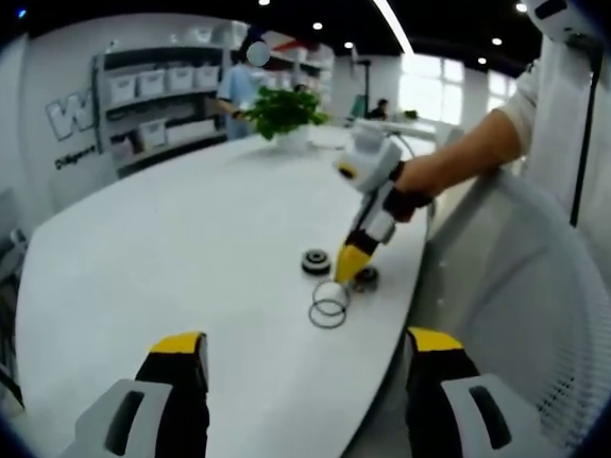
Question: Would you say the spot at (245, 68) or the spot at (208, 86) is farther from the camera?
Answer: Farther: the spot at (208, 86)

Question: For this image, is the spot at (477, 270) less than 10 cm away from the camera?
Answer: nope

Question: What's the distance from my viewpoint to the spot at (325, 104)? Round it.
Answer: Its depth is about 432 cm.

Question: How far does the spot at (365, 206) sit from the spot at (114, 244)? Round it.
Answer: Looks like 50 cm.

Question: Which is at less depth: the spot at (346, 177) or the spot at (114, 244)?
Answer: That would be the spot at (346, 177).

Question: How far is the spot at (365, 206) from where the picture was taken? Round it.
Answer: It's 30 cm away.

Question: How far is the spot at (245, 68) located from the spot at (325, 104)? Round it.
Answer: My estimate is 331 cm.

